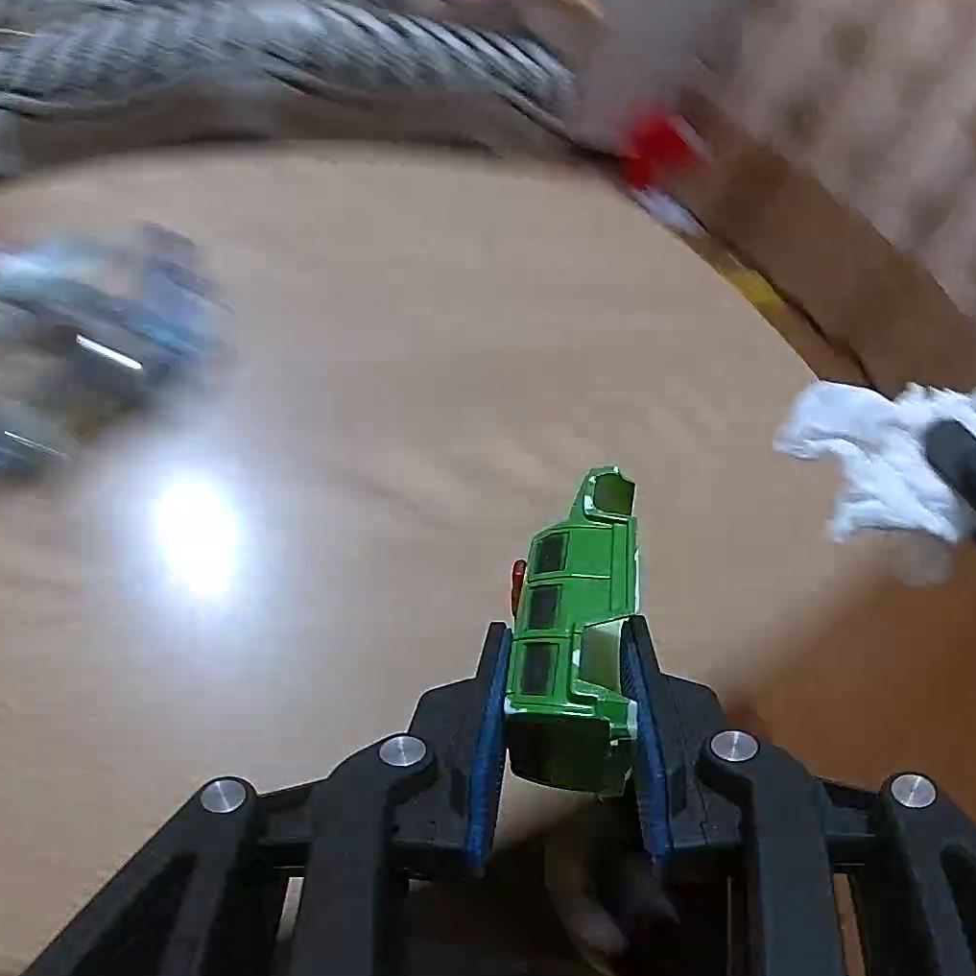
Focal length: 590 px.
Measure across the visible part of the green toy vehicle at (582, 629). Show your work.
Actual size ≈ 2.0 cm
Endpoints: (514, 628), (620, 631)
Size in the image = √((620 - 514)² + (631 - 628)²) = 106 px
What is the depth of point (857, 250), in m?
1.619
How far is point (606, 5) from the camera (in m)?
1.429
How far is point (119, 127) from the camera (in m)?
0.507
